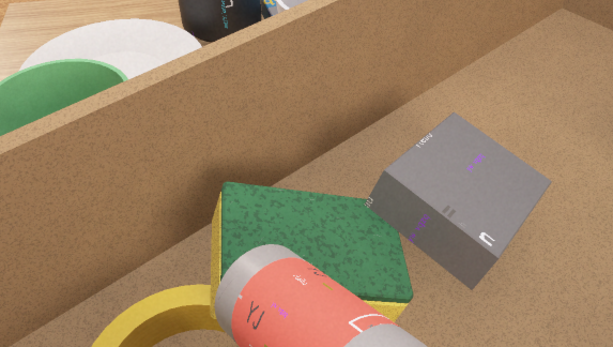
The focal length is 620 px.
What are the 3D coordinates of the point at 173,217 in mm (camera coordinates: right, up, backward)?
(-78, -26, -365)

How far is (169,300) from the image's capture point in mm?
324

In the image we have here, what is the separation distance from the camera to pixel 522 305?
34.4cm

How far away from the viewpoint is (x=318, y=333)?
219 millimetres

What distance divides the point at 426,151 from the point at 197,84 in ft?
0.428

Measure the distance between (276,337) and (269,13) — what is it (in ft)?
1.216

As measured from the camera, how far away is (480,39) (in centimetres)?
49.4

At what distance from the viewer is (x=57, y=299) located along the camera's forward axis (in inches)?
13.33

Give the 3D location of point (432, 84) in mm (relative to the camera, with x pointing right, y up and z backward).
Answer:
(100, 71, -482)

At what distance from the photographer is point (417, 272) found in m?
0.361

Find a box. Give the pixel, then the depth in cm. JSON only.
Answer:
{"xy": [458, 197], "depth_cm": 32.3}

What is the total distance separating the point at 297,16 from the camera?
1.123 ft

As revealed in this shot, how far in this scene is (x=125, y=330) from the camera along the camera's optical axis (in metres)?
0.312

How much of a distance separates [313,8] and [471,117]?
170 millimetres
